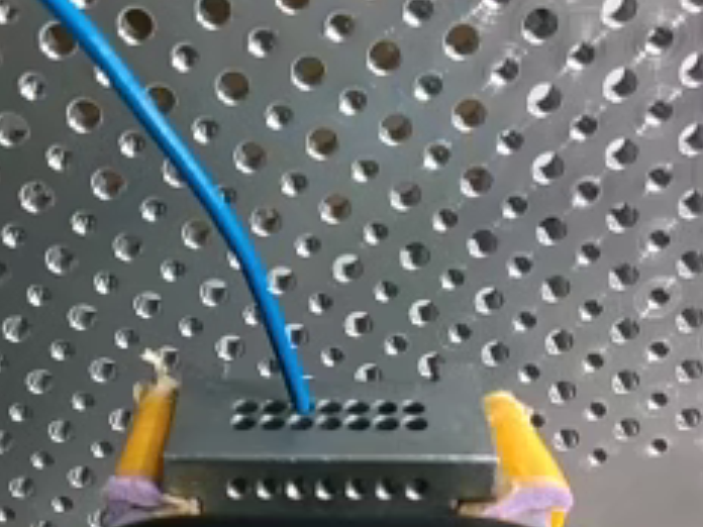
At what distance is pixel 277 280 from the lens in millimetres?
270

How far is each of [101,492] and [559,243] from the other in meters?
0.17

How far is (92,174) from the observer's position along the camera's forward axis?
0.25 m

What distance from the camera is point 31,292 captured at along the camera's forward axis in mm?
265

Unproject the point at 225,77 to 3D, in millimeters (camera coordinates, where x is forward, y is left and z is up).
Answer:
(239, 33, 49)

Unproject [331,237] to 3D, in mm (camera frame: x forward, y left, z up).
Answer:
(261, 6, 7)

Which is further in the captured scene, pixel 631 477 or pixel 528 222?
pixel 631 477

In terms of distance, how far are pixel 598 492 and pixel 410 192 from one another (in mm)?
133

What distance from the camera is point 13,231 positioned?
0.840 ft

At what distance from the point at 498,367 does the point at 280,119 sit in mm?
106

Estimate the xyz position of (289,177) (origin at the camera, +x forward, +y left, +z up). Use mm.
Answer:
(256, 17, 24)

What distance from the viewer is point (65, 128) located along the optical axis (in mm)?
239

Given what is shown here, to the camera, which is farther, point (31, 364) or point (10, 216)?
point (31, 364)

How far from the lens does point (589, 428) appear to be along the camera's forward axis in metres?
0.30

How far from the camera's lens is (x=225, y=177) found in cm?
25.0

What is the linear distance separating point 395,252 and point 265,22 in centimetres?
7.6

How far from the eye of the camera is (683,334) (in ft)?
0.94

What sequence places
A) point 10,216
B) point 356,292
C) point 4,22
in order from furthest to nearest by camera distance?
point 356,292 > point 10,216 > point 4,22

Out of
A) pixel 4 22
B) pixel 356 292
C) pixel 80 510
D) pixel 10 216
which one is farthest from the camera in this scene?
pixel 80 510

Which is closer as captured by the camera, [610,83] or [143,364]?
[610,83]

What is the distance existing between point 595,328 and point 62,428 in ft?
0.57

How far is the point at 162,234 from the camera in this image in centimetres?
25.7

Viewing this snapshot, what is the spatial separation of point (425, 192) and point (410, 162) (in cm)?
1.0
